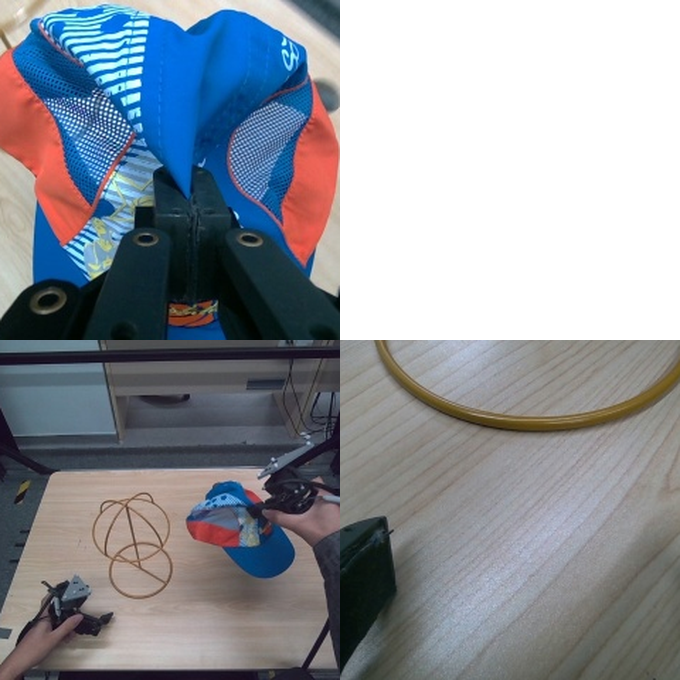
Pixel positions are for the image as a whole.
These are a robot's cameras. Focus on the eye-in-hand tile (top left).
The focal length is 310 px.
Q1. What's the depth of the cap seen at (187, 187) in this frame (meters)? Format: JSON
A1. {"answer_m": 0.092}

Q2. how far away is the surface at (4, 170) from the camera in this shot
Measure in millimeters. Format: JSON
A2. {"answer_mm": 335}

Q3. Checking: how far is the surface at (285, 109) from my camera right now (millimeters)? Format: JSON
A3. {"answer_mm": 135}

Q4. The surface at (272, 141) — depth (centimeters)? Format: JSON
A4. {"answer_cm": 13.9}

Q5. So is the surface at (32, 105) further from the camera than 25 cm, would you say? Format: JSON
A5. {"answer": false}

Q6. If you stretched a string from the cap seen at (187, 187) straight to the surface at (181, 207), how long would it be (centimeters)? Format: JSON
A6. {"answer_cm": 1.0}

